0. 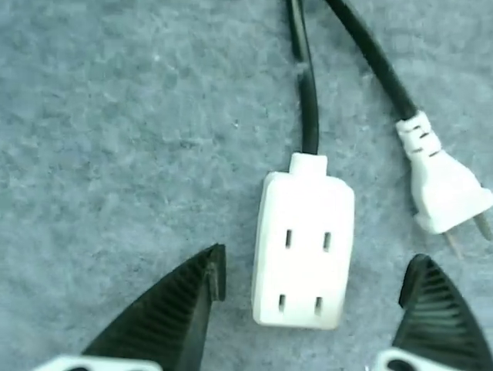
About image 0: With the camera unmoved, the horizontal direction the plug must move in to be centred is left.
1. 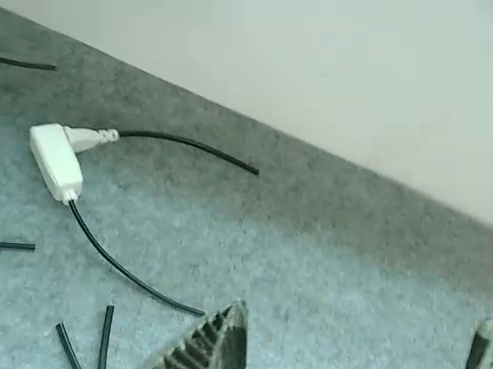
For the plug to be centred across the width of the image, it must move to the right.
